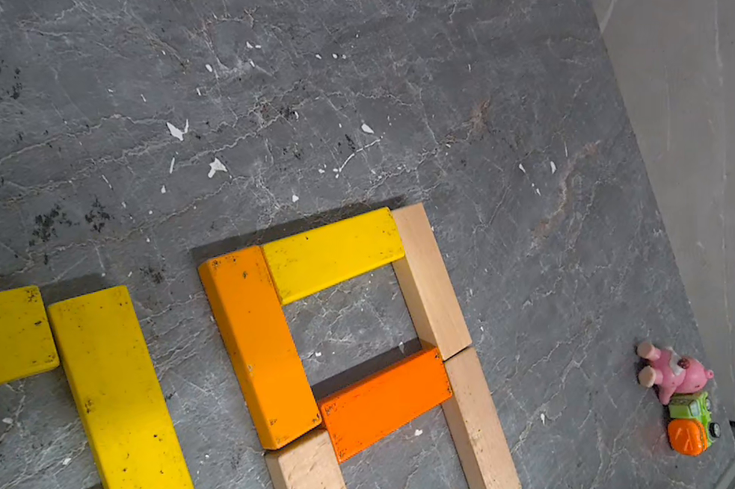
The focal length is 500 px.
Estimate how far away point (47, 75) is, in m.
0.217
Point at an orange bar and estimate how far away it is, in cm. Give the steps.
Location: (389, 398)
Opposite edges: (373, 375), (399, 427)
Span in pixels = sqrt((399 - 373)^2 + (427 - 375)^2) = 58 px
Real span ≈ 3.0 cm
Depth = focal length * real span / span in pixels = 500 * 3.0 / 58 = 25.9 cm
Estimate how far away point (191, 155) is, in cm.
24.8
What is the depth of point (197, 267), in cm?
23.8
